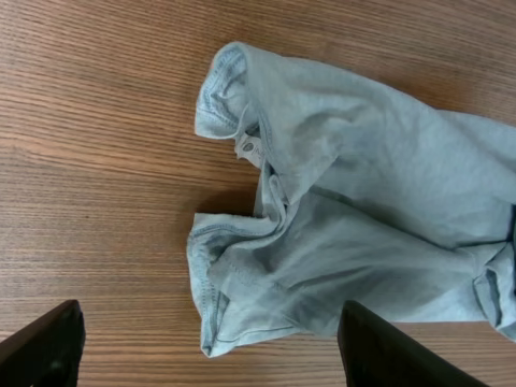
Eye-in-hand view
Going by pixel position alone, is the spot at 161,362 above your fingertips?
No.
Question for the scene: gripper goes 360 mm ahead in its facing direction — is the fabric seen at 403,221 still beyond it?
no
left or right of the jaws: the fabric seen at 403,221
Hmm, right.
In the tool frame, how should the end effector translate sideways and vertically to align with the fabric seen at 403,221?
Move the gripper 144 mm right and 63 mm down.
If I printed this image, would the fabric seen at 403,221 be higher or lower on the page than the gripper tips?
The fabric seen at 403,221 is higher in the image.
